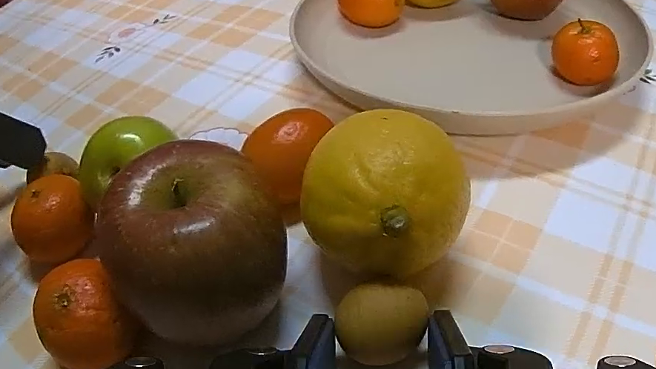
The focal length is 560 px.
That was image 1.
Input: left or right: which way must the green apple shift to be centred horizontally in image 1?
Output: right
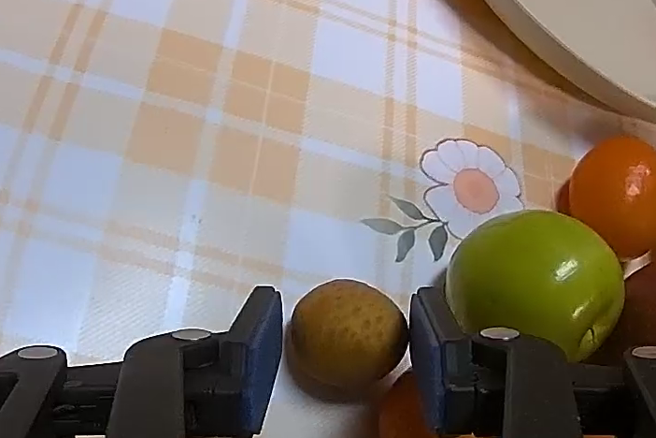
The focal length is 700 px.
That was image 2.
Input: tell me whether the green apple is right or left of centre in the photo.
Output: right
